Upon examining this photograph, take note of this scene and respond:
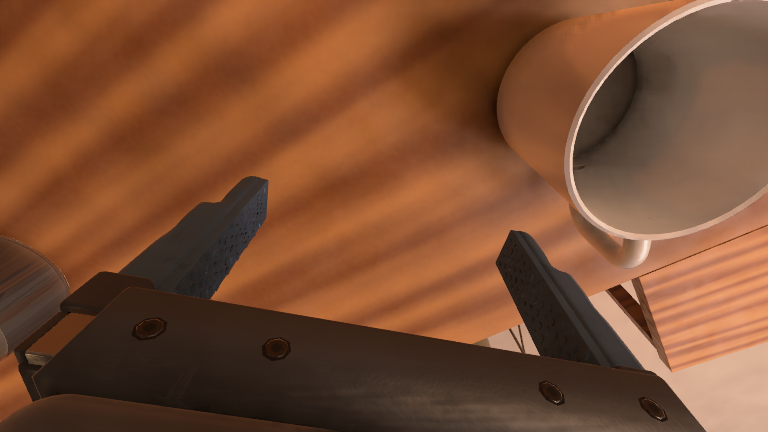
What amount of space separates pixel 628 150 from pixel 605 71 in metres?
0.11

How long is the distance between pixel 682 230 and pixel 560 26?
11.5 centimetres

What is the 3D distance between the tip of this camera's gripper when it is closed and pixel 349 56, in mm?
113

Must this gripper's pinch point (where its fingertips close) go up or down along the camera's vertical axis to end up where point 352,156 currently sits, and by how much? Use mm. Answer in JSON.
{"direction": "up", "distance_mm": 45}

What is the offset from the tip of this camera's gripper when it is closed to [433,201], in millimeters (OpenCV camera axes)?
(34, -14, 92)

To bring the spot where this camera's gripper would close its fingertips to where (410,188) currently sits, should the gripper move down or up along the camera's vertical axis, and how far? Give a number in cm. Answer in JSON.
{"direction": "up", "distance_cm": 2.4}

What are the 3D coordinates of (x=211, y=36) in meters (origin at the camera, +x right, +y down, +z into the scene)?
(-0.103, -0.107, 0.196)

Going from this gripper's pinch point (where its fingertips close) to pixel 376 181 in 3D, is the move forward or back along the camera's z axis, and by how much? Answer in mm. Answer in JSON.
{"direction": "forward", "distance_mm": 85}

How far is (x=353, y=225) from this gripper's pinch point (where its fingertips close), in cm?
10.6

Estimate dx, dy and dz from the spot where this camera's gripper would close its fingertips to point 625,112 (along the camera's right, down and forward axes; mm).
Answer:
(150, -69, 55)

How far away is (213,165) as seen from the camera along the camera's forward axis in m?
0.23

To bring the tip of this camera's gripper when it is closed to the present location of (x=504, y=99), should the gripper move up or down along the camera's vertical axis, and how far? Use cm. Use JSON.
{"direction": "up", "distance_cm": 7.2}

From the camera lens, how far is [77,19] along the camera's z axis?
0.632 feet

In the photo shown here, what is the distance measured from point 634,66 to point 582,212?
4.93 inches

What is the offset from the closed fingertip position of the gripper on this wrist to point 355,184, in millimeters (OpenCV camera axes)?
(-23, -26, 86)

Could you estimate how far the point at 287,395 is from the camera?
0.05 m

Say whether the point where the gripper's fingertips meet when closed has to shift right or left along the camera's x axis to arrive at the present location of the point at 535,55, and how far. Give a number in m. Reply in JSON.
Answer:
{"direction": "right", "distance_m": 0.075}

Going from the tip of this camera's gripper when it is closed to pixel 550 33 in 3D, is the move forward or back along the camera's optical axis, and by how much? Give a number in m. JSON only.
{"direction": "forward", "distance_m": 0.020}

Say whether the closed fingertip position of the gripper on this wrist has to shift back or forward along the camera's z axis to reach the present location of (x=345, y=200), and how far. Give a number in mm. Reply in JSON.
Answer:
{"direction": "forward", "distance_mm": 93}

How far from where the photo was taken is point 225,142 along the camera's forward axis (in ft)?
0.74
